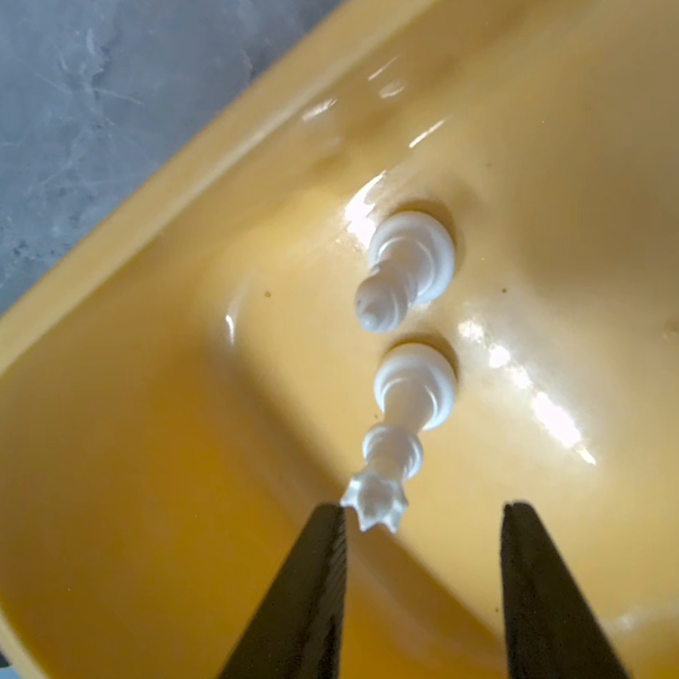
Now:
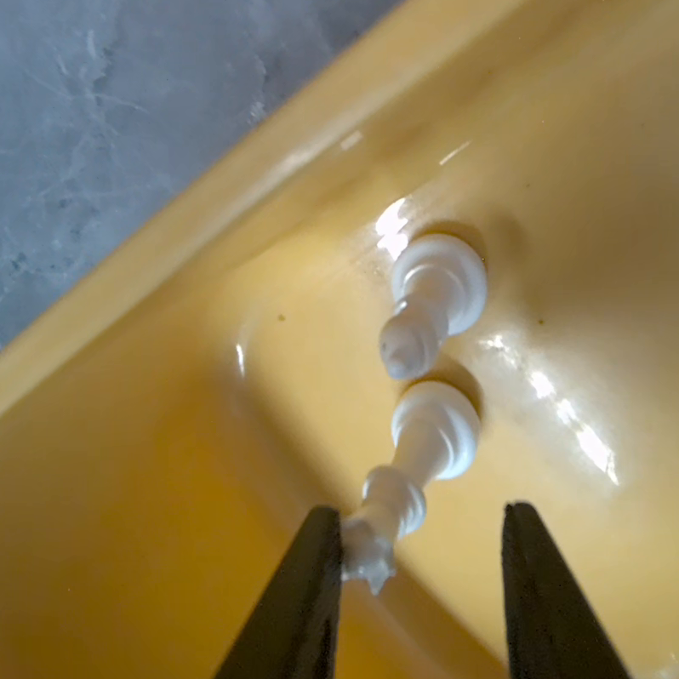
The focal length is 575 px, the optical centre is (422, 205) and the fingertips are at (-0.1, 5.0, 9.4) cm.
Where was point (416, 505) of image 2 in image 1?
[415, 453]
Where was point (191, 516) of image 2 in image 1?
[185, 480]
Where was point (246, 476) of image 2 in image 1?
[236, 445]
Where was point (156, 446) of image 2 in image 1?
[152, 412]
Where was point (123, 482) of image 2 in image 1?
[122, 443]
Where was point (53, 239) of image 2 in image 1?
[52, 226]
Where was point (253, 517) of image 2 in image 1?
[246, 486]
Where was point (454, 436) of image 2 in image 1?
[437, 390]
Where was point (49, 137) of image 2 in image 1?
[50, 129]
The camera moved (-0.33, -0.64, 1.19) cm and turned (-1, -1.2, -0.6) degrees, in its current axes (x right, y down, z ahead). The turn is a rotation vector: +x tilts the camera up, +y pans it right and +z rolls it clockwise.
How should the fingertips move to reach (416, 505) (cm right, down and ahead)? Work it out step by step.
Same point in image 1: (415, 453)
Lens distortion: small
With the camera's turn undone = (415, 453) rotated by (1, 1.2, 0.6) degrees = (425, 441)
Disparity in y = 441 - 505 = -64 px
Pixels from centre = 441 - 205 = 236 px
Depth = (focal length · move down - pixels from centre · move ahead) / disparity = (575 · (-0.64) - 236 · 1.19) / (-64) = (-368 - 280.84) / (-64) = -648.84 / (-64) = 10.1 cm
Right of the camera ≈ -0.1 cm
Down from the camera ≈ 4.9 cm
Offset = (right, down, depth) - fingertips = (-0.1, 4.9, 10.1) - (-0.1, 5.0, 9.4) = (0.0, -0.1, 0.7) cm
Between the fingers? maybe
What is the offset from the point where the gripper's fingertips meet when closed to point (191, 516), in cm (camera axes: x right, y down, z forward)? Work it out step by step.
Same point in image 1: (185, 480)
Lens distortion: small
With the camera's turn undone = (185, 480) rotated by (1, 1.2, 0.6) degrees = (198, 463)
Disparity in y = 463 - 516 = -53 px
Pixels from centre = 463 - 205 = 258 px
Depth = (focal length · move down - pixels from centre · move ahead) / disparity = (575 · (-0.64) - 258 · 1.19) / (-53) = (-368 - 307.02) / (-53) = -675.02 / (-53) = 12.7 cm
Right of the camera ≈ -5.1 cm
Down from the camera ≈ 6.4 cm
Offset = (right, down, depth) - fingertips = (-5.1, 6.4, 12.7) - (-0.1, 5.0, 9.4) = (-5.0, 1.4, 3.3) cm
Between the fingers? no
